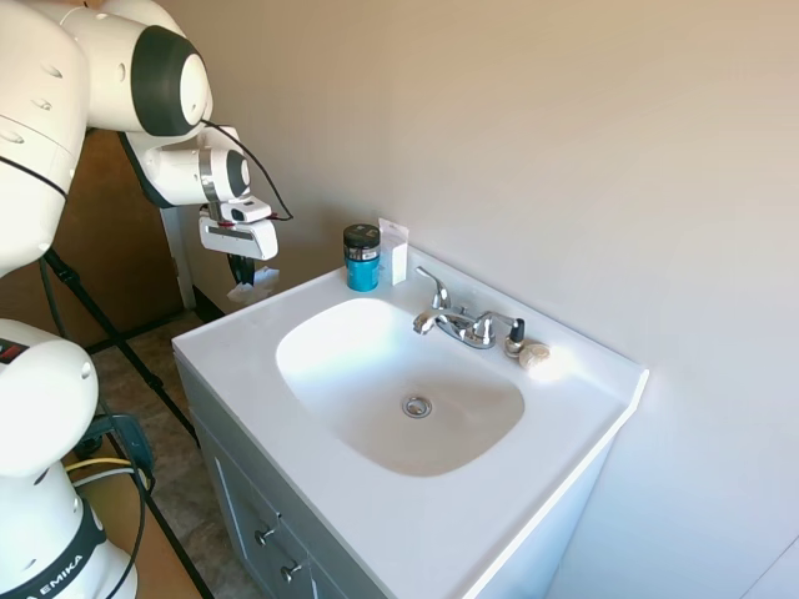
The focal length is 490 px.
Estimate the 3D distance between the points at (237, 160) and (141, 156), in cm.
16.4
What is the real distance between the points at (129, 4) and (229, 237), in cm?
52.0
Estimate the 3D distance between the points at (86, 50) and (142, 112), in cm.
6.4
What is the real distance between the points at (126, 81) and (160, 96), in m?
0.030
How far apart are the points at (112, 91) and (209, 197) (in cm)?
41.7
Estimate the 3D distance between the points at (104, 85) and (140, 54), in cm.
4.5
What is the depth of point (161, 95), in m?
0.463
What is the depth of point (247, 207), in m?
0.958
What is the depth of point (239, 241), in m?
1.000
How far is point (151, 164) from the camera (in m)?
0.780
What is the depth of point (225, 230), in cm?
101.5
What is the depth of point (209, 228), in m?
1.044
